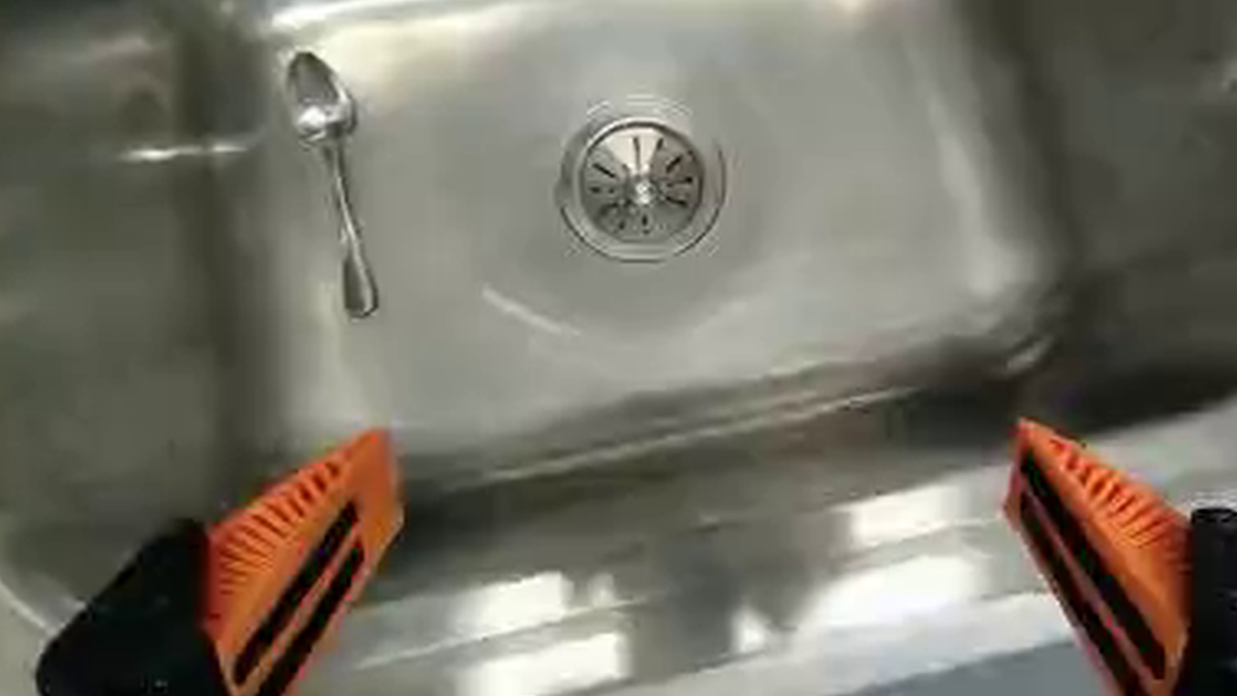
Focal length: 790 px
[request] Suppose the image is cut in two down the middle and only the left piece is saved. Is the stainless steel sink seen at [864, 136] in the saved piece?
[reply] No.
[request] From the middle of the image, which direction, left or right, should a sideways sweep go so that it reaches the border having never met the stainless steel sink seen at [864, 136]?
[reply] Left.
